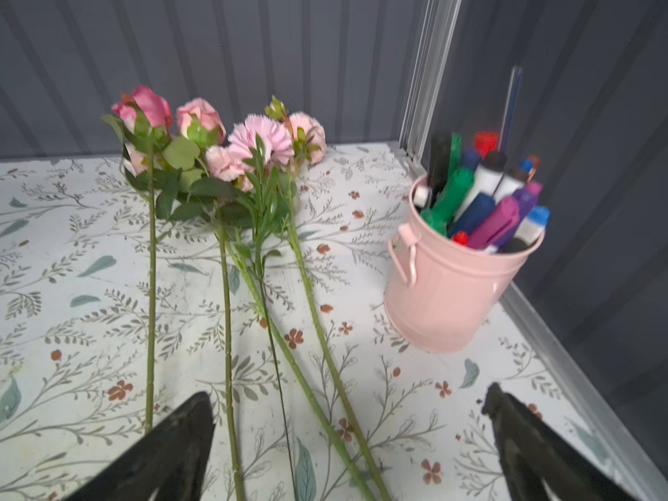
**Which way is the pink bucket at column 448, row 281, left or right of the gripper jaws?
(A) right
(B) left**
(A)

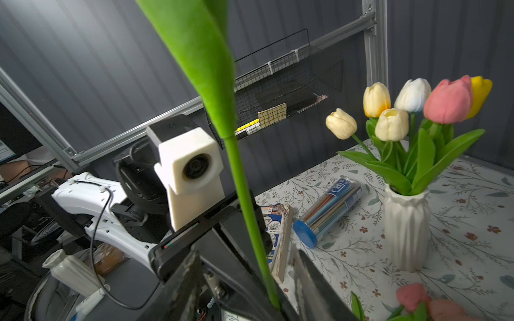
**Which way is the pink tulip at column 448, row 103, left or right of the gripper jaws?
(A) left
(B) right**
(B)

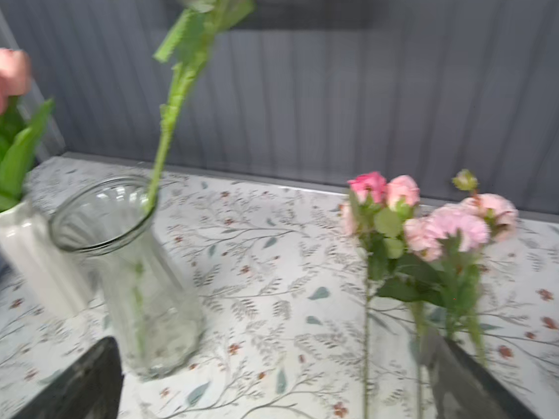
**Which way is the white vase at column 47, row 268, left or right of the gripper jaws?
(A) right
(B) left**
(B)

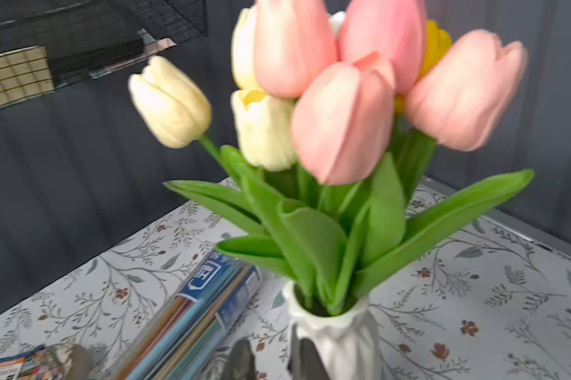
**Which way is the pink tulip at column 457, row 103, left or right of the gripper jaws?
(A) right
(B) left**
(A)

